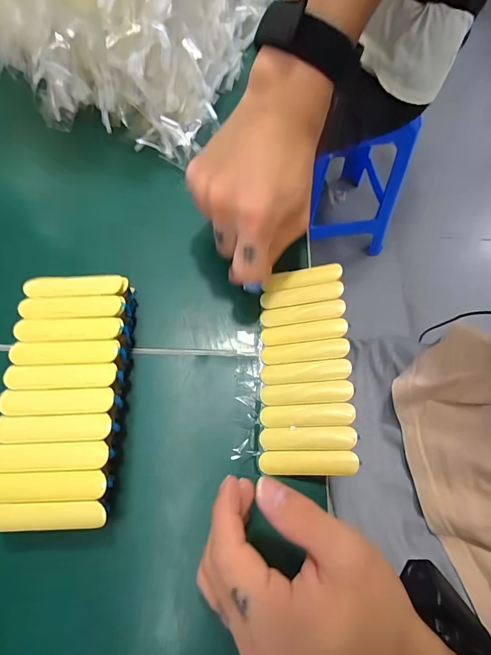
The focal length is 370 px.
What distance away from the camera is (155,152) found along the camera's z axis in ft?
1.138

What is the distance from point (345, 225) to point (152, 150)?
2.857 ft

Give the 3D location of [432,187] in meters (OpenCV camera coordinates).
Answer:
(0.960, -0.702, 1.942)

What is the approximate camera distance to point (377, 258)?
1.290 m

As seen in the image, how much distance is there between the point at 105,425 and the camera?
0.667 feet

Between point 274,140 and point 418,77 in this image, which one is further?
point 418,77

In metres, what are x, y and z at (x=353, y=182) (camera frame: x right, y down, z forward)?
(0.403, -0.526, 1.414)

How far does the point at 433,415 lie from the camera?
0.401 m

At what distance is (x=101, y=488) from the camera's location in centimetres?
18.9

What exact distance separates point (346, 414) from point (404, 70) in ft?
2.565

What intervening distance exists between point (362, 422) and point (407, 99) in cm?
68.0

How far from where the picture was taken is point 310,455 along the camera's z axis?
0.224m

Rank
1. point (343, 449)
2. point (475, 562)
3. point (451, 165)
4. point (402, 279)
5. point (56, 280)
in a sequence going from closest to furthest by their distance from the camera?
point (343, 449), point (56, 280), point (475, 562), point (402, 279), point (451, 165)

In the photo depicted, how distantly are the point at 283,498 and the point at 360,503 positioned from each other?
0.300 metres

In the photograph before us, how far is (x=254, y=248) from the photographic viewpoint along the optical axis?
23.7 cm

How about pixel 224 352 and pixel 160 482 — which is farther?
pixel 224 352

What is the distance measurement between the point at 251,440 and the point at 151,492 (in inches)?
2.79

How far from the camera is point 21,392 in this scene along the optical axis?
21.0 cm

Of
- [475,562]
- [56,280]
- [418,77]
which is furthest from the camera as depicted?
[418,77]

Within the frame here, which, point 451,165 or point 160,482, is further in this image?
point 451,165

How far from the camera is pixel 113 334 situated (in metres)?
0.229

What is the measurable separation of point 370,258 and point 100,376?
4.007ft

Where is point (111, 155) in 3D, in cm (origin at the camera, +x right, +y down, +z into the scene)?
(-12.1, -15.2, 35.4)
